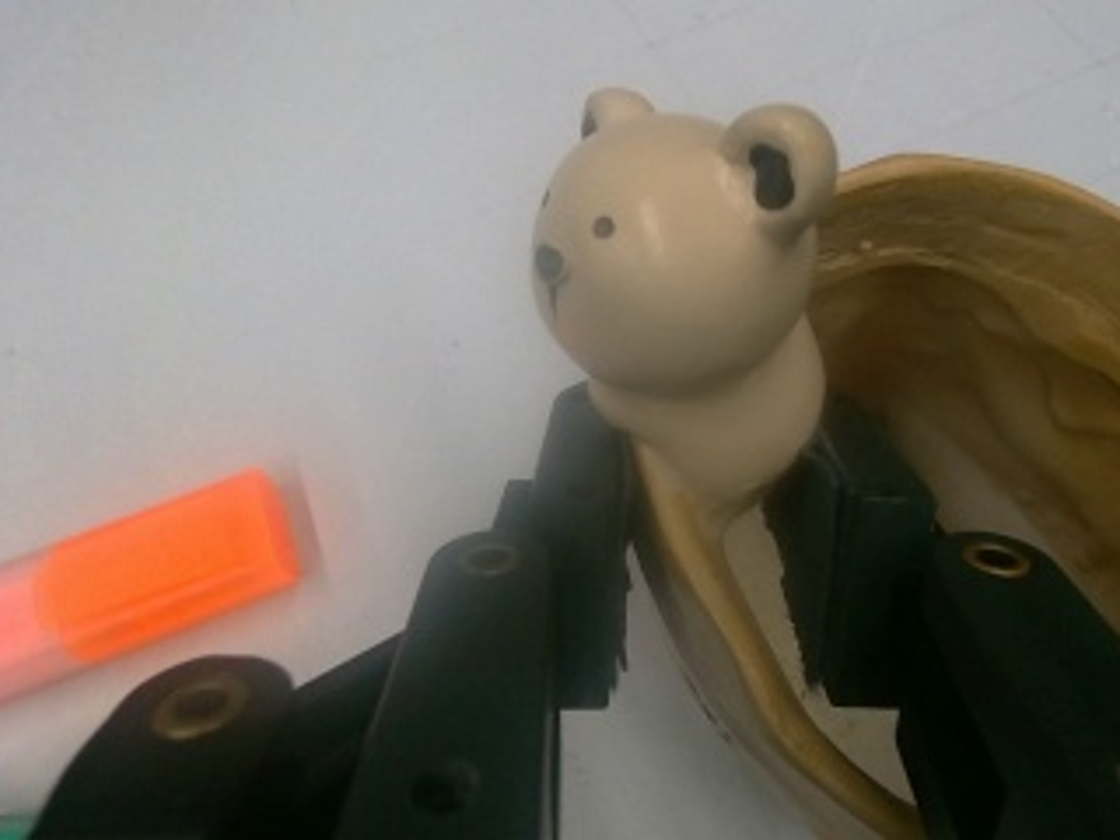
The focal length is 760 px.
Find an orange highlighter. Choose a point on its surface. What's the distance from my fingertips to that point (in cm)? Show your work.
Where the fingertips would meet: at (698, 478), depth ≈ 11.2 cm
Orange highlighter: at (138, 579), depth ≈ 13.8 cm
Ahead = object depth - fingertip depth = 13.8 - 11.2 = 2.6 cm
Right of the fingertips ≈ -10.1 cm
Down from the fingertips ≈ 2.1 cm
Distance = sqrt(ahead^2 + right^2 + down^2) = sqrt(2.6^2 + (-10.1)^2 + 2.1^2) = 10.6 cm
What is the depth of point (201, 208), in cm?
18.6
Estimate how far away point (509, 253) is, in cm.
17.9
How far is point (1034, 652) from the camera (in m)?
0.059
